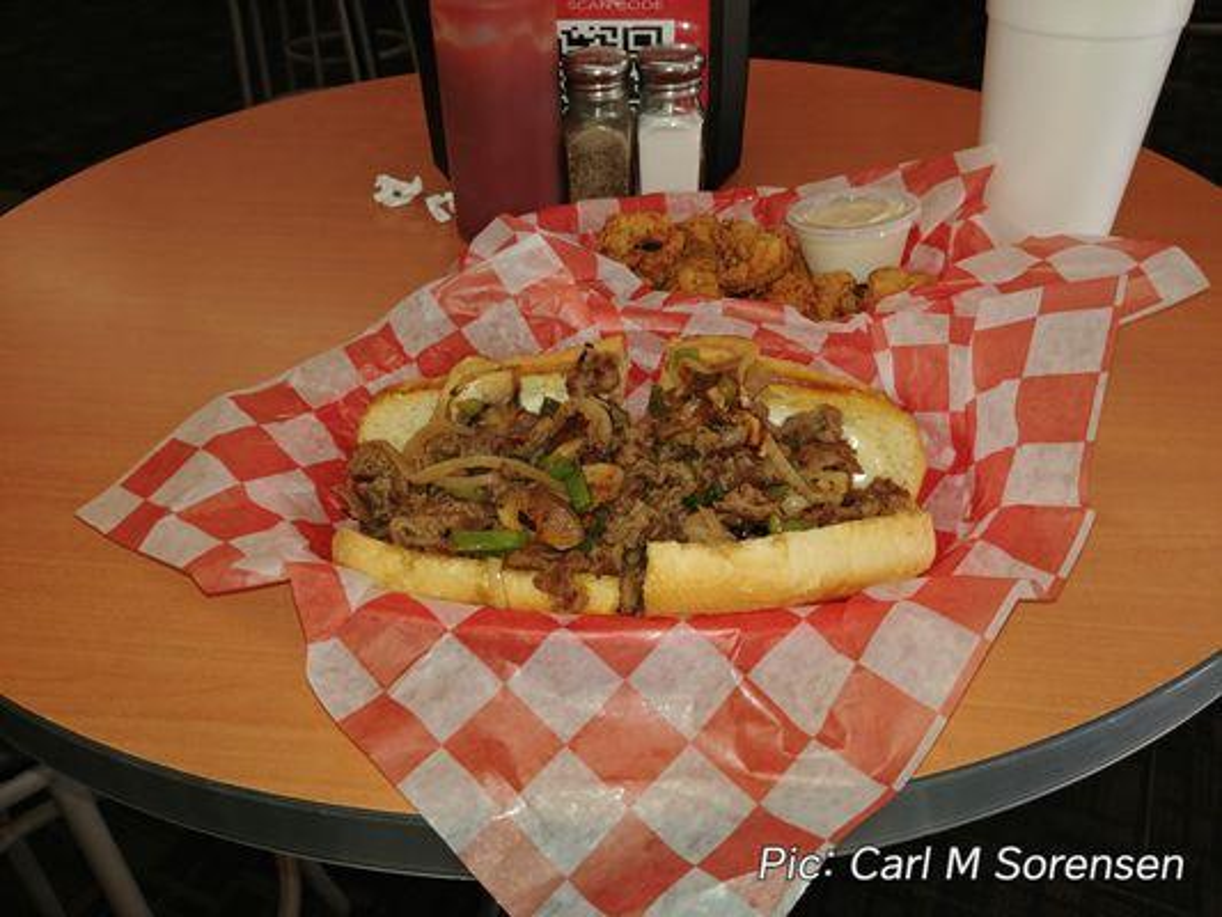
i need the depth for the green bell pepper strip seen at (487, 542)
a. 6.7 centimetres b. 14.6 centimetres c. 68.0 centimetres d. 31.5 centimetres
c
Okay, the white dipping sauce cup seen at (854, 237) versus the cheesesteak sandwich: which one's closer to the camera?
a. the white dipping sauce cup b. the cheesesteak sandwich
b
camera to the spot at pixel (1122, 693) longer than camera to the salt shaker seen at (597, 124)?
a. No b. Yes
a
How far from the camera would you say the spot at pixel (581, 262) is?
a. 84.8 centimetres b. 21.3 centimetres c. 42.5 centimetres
a
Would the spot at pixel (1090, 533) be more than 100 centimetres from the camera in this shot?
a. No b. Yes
a
